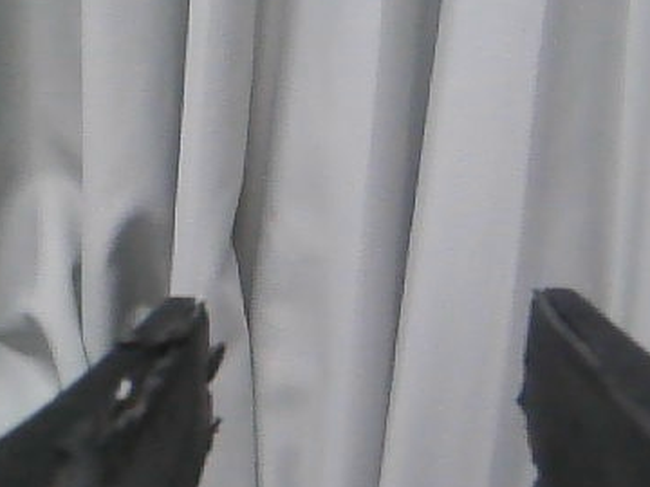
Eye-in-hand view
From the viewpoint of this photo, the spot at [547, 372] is 4.1 inches away.
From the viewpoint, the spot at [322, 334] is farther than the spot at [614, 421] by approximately 23.5 inches.
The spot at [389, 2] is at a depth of 24.4 inches.
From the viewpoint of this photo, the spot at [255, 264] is 27.2 inches away.
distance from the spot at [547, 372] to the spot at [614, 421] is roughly 0.8 inches
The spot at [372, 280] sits 26.0 inches from the camera.
